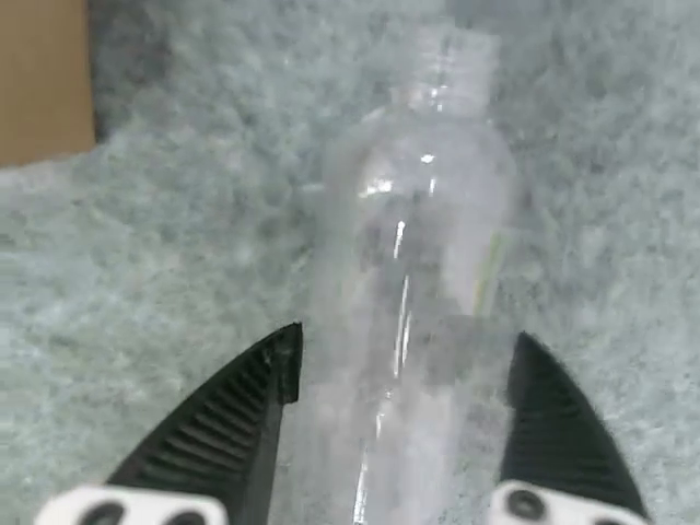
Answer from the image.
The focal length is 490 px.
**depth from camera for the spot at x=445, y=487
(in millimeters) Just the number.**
160

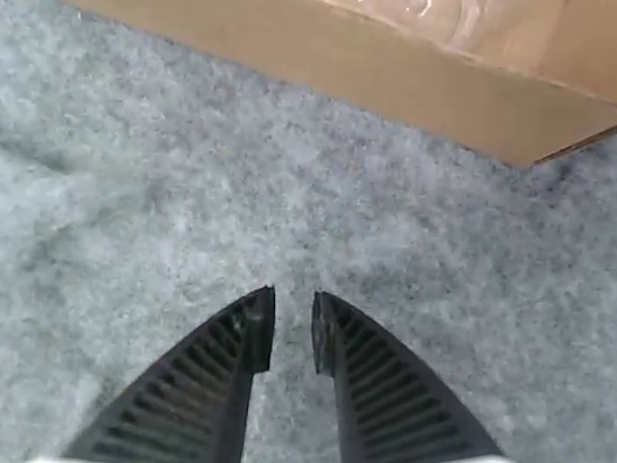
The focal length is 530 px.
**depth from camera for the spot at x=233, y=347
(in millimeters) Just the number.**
108

